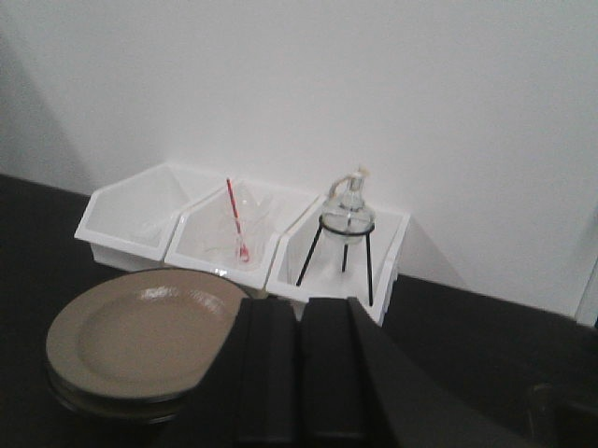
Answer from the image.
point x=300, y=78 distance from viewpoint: 74.5 centimeters
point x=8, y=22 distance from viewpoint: 91.1 centimeters
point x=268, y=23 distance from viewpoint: 73.2 centimeters
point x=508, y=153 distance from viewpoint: 67.8 centimeters
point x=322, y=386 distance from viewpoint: 8.3 centimeters
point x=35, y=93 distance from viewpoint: 94.9 centimeters
